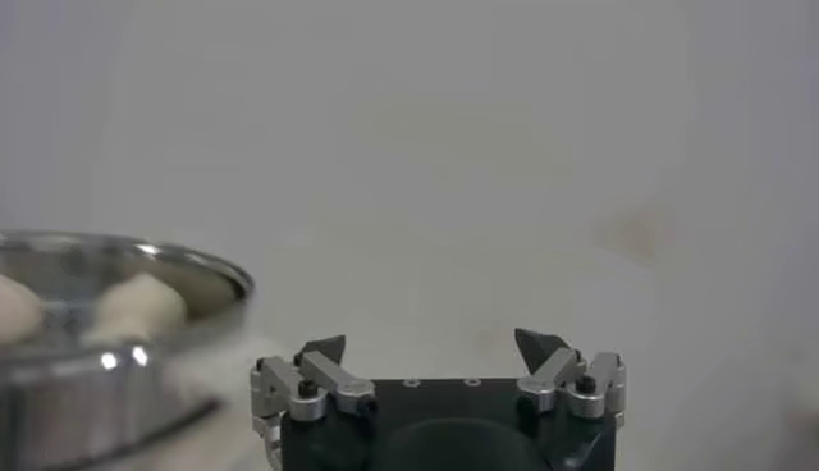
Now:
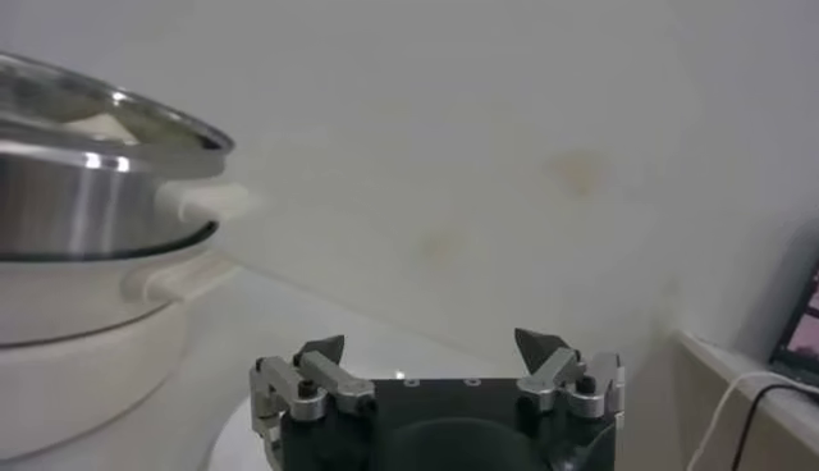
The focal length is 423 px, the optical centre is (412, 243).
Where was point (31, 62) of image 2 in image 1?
[85, 238]
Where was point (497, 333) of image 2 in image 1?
hidden
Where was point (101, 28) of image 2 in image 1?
[152, 180]
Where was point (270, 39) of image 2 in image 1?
[293, 156]
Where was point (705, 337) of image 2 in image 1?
out of view
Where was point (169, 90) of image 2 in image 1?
[213, 221]
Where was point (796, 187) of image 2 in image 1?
out of view
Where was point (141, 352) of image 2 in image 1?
out of view
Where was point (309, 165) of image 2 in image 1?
[347, 267]
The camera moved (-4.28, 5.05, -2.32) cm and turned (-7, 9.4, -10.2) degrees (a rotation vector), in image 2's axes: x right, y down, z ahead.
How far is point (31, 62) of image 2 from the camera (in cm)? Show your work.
In image 1: (85, 238)
Lens distortion: small
With the camera's turn undone = (85, 238) rotated by (7, -9.4, 10.2) degrees = (-39, 105)
Parallax in x = -39 − 31 = -70 px
Pixels from centre = -39 − 412 = -451 px
Depth = (focal length × move right − pixels from centre × move ahead) / parallax = (423 × (-4.28) − (-451) × (-2.32)) / (-70) = (-1810.44 − 1046.32) / (-70) = -2856.76 / (-70) = 40.8 cm
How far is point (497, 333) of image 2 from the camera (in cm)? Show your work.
In image 1: hidden, so can't triangulate
Depth ≈ 68.0 cm
